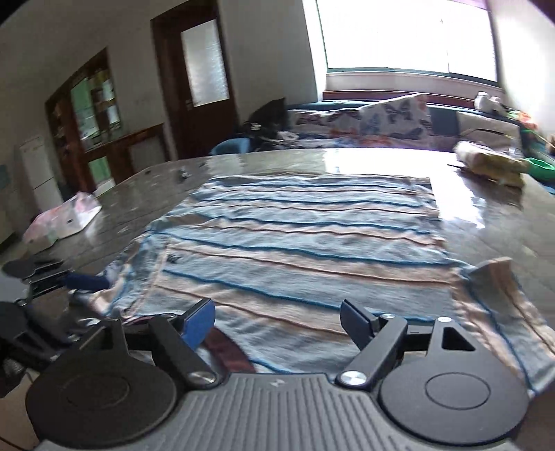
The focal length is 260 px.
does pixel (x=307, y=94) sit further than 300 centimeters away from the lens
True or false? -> false
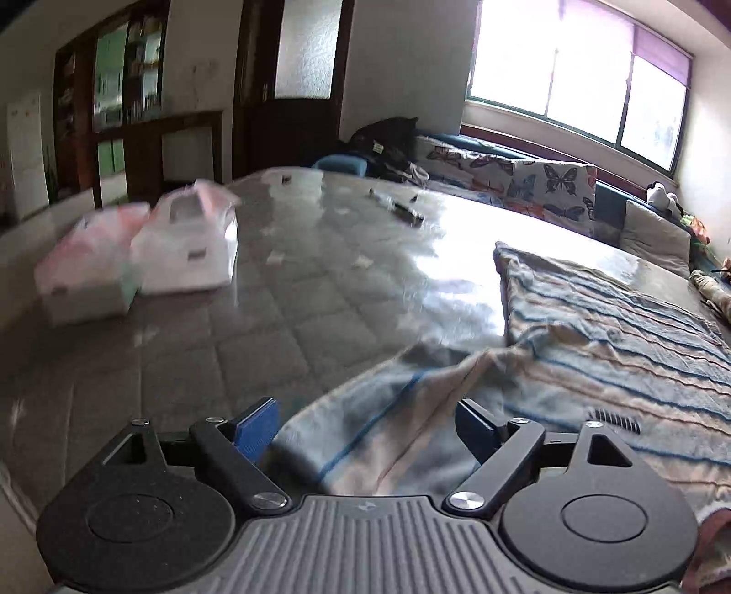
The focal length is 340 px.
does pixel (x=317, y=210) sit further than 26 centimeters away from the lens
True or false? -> true
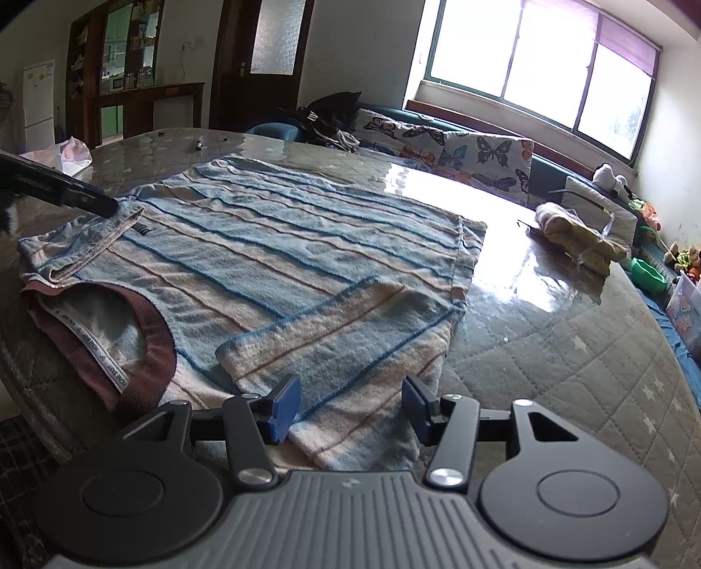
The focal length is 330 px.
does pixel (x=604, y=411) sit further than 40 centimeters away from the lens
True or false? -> false
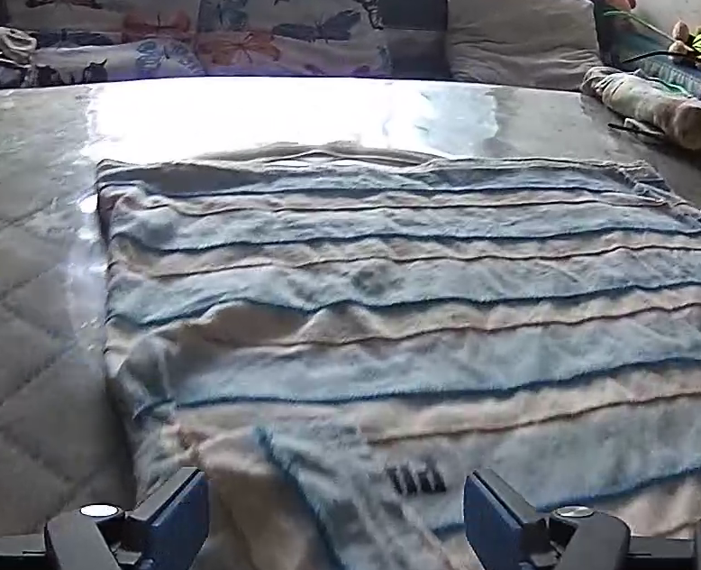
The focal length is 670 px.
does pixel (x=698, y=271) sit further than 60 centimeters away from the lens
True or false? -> false
